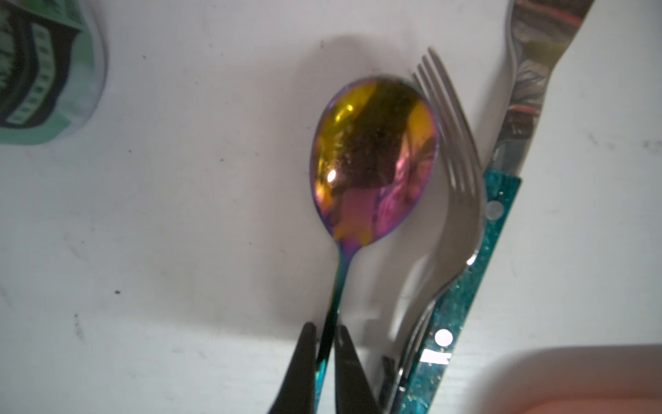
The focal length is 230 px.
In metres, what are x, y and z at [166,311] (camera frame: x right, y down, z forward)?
(-0.069, 0.044, 0.100)

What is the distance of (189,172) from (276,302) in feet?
0.196

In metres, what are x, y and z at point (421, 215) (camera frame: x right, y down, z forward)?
(0.036, 0.005, 0.088)

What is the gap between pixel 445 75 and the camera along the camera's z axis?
0.080 metres

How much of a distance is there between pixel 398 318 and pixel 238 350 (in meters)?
0.069

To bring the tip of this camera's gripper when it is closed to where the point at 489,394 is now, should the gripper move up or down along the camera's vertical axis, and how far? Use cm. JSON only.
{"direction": "down", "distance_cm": 2.3}

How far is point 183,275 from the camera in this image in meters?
0.097

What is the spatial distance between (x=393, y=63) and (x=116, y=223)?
0.124 meters

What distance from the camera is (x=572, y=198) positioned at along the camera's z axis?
0.083 m

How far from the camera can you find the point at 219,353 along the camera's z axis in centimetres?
10.1

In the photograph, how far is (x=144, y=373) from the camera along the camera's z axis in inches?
4.09

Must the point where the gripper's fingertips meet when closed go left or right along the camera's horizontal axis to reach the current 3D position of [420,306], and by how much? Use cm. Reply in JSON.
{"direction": "right", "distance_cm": 3.6}

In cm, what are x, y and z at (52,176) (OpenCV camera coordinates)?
(-11.3, -1.0, 9.5)

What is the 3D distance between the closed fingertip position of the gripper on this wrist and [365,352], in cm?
1.8

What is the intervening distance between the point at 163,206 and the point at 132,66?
1.99 inches

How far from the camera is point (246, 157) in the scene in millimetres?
89

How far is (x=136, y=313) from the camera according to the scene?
10.0 cm

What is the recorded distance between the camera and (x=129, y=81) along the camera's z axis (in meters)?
0.088

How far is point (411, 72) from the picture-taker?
3.19 inches

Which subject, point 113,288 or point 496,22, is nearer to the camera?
point 496,22

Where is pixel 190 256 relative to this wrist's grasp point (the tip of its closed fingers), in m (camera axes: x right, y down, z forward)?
(-0.057, -0.030, 0.000)

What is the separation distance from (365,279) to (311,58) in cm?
8.0

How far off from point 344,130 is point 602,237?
0.101m
